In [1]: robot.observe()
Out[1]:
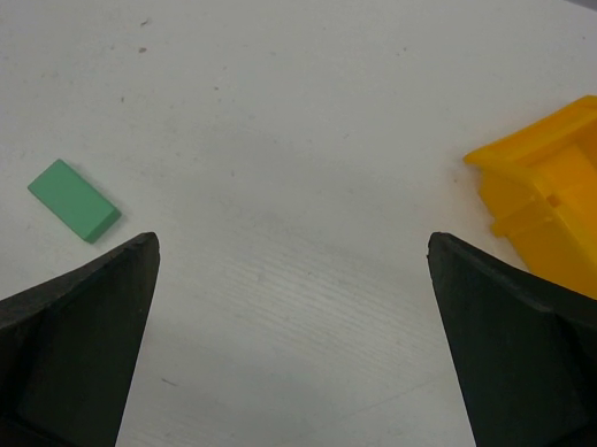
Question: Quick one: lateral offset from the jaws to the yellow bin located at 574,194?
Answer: 0.21 m to the right

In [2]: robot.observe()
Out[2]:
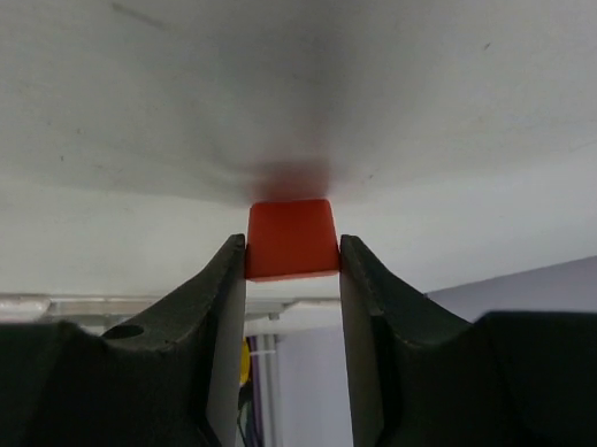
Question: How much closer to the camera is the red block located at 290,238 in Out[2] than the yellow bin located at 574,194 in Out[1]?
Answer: 0.22 m

